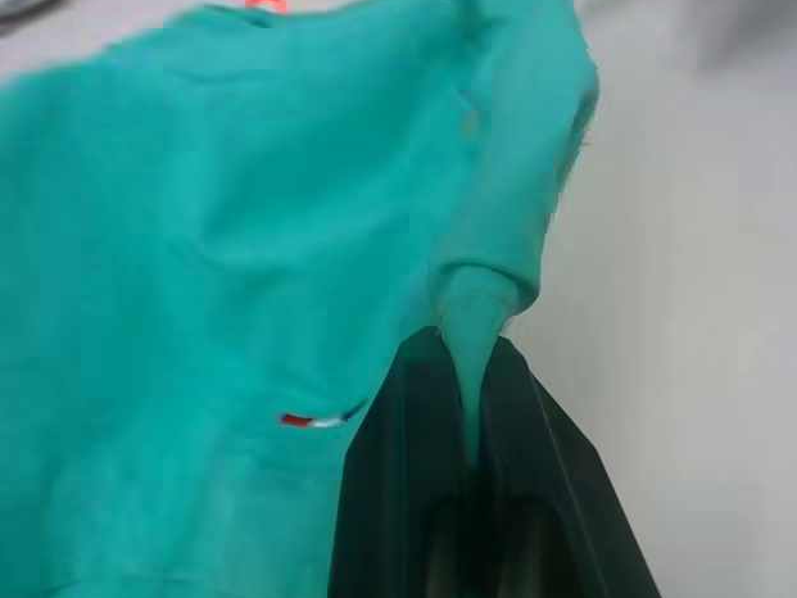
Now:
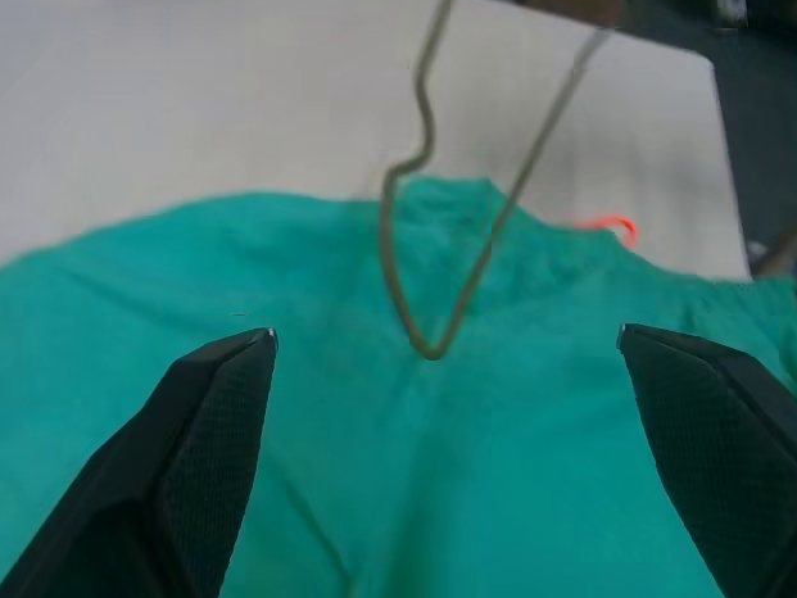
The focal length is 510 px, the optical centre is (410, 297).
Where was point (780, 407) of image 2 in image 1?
on the gripper
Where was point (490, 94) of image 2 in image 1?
out of view
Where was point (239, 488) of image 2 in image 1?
on the gripper
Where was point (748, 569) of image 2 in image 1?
on the gripper
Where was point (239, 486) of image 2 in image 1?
on the gripper
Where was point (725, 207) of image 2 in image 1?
out of view
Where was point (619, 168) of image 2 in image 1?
out of view
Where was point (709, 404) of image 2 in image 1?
on the gripper
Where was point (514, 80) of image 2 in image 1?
out of view
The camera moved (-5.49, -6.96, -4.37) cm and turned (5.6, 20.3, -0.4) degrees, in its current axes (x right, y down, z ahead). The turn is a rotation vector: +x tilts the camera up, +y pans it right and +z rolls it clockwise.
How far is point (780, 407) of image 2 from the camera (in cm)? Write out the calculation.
In image 1: it moves with the camera, so can't triangulate
Depth ≈ 6.6 cm
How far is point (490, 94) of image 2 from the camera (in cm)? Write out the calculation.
In image 1: out of view, so can't triangulate
Depth ≈ 45.3 cm
